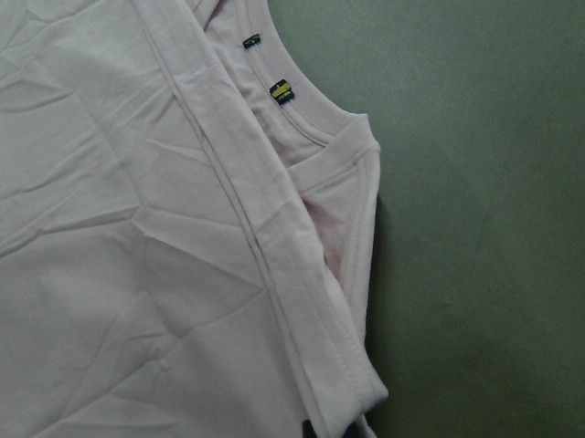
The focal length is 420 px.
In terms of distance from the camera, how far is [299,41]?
0.270m

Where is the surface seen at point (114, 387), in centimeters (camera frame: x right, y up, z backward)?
(-9.9, -9.4, -23.4)

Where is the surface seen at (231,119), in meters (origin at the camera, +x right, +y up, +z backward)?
(-0.038, 0.061, -0.261)

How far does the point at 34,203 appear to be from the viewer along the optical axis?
28.6 centimetres

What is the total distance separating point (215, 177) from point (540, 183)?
7.00 inches

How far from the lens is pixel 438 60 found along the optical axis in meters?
0.244

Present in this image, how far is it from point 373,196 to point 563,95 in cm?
11.4

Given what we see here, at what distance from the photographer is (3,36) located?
13.19 inches

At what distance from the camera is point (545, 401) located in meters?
0.187

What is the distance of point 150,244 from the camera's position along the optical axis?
0.253 meters

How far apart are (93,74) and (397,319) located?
26.4 centimetres

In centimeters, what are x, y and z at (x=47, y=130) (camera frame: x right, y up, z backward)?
(-17.6, 6.3, -30.2)

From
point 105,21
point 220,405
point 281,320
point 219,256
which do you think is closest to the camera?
point 281,320

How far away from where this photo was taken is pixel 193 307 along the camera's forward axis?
235 millimetres

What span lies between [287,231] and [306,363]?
0.069 metres

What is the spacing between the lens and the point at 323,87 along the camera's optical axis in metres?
0.257

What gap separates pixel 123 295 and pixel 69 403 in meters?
0.066

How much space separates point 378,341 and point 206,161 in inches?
5.75

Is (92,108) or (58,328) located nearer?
(58,328)

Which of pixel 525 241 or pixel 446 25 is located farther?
pixel 446 25

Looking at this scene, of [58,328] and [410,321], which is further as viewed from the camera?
[58,328]

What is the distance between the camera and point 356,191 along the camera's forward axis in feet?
0.756

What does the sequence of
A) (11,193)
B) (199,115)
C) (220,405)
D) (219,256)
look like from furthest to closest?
(11,193) > (199,115) > (219,256) > (220,405)
